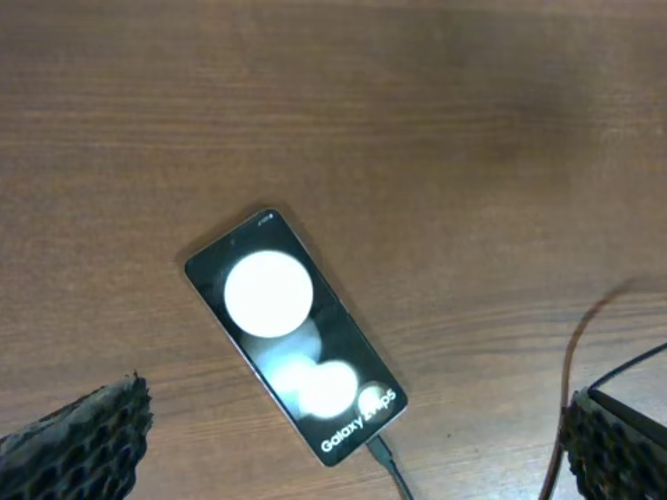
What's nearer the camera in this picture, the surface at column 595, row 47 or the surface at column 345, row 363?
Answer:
the surface at column 345, row 363
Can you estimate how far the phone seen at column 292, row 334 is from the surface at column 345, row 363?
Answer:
4.0 cm
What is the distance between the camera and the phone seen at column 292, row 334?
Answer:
29.6 cm
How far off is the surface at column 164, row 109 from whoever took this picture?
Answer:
30.4 cm
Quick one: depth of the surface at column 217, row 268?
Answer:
29.2 cm
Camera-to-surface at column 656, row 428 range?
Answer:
7.0 cm
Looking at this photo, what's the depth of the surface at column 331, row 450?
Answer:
29.3 cm
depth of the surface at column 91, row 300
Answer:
28.7 cm
